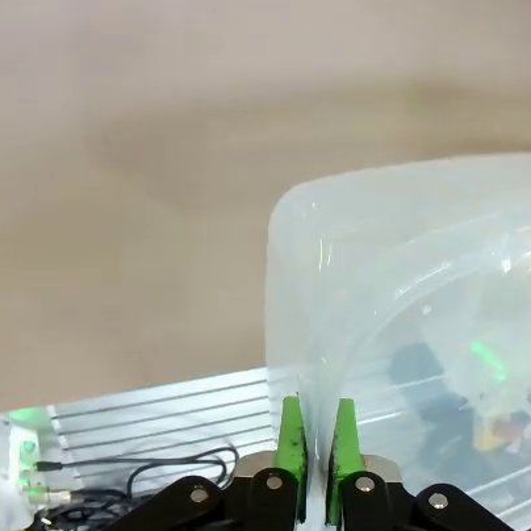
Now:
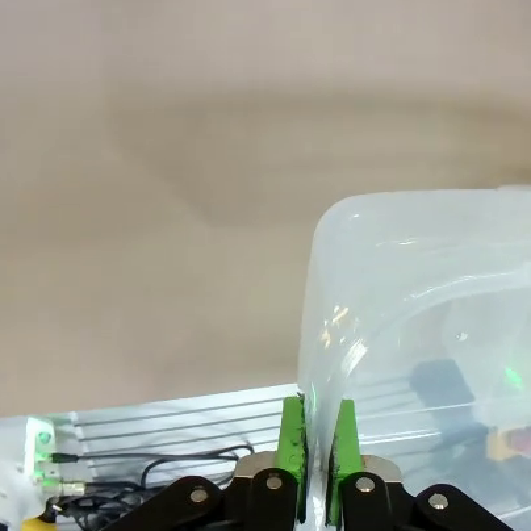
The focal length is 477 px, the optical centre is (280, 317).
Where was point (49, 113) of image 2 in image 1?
[18, 110]
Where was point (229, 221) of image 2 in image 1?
[191, 206]
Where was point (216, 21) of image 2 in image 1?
[168, 18]
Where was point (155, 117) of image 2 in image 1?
[116, 110]
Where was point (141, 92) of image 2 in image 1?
[102, 87]
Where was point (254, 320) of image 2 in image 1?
[222, 305]
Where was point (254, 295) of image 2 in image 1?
[220, 279]
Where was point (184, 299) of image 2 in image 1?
[153, 285]
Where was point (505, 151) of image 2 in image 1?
[453, 124]
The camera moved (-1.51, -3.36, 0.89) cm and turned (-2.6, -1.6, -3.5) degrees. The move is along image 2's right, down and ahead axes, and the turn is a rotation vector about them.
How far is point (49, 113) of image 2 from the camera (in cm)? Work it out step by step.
Match in image 1: (18, 110)
Lens distortion: too large to triangulate
Estimated depth ~ 24.7 cm
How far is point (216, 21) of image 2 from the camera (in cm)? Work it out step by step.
Match in image 1: (168, 18)
Lens distortion: too large to triangulate
Estimated depth ~ 24.9 cm
